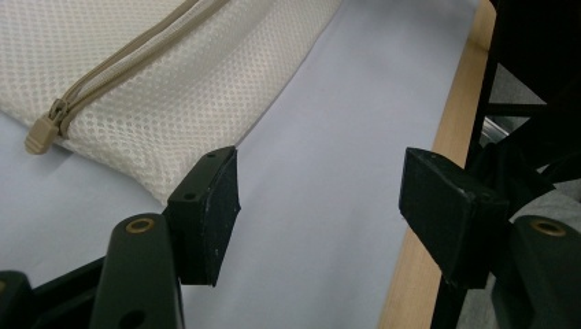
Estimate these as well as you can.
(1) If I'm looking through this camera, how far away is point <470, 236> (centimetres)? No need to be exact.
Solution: 7 centimeters
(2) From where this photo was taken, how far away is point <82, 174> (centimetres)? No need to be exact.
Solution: 14 centimeters
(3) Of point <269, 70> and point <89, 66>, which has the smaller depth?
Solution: Point <89, 66>
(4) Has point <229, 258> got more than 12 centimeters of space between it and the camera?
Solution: Yes
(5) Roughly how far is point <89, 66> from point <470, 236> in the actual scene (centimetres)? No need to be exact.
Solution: 18 centimeters
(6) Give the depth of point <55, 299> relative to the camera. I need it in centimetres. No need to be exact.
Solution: 6 centimeters
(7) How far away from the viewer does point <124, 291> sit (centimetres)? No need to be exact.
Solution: 5 centimeters
